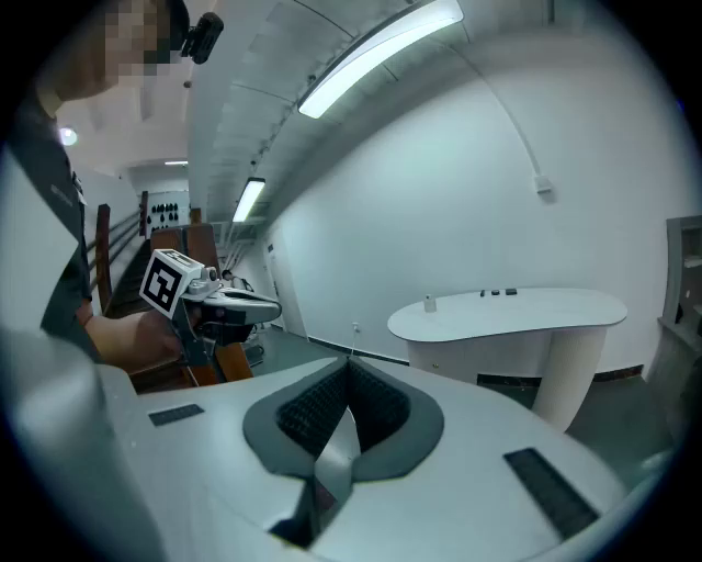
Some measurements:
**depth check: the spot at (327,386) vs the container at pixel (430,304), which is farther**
The container at pixel (430,304)

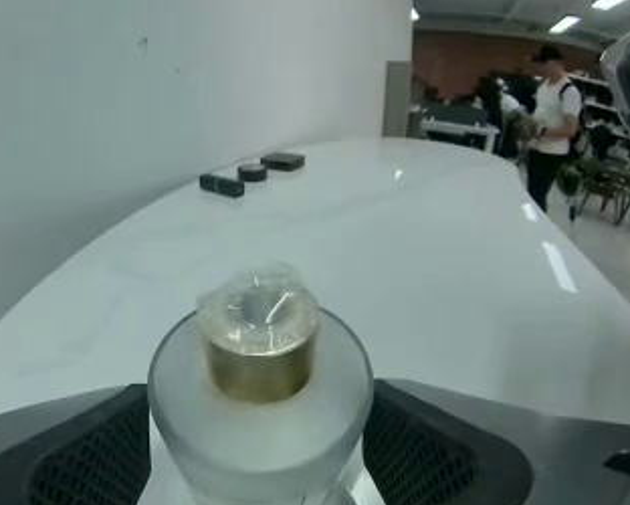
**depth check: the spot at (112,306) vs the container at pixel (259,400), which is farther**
The spot at (112,306)

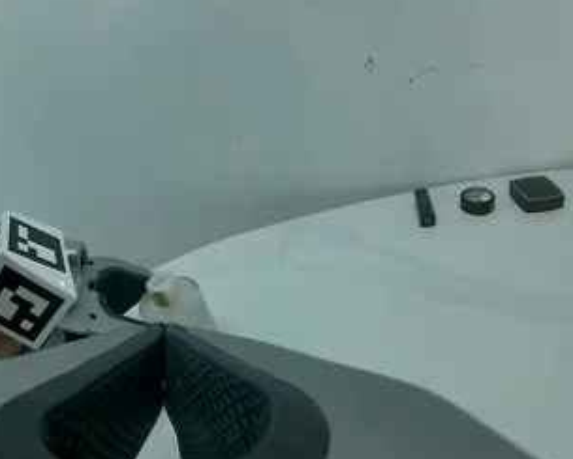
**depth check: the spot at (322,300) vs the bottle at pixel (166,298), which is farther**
The spot at (322,300)

